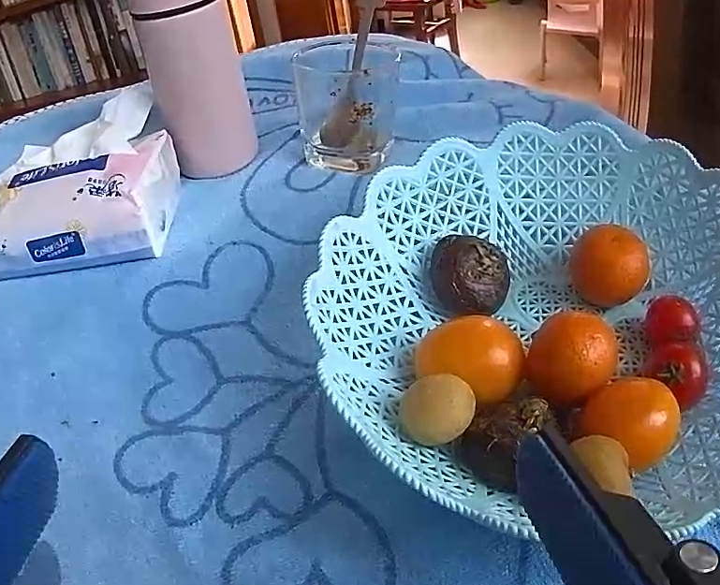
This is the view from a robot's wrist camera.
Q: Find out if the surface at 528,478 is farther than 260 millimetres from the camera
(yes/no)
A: no
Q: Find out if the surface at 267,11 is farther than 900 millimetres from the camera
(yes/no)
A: yes
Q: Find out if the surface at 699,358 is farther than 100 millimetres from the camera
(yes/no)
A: yes
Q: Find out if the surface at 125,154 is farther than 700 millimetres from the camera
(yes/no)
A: no
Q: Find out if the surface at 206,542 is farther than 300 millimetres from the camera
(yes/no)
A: no
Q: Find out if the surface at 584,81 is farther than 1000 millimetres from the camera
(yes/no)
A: yes
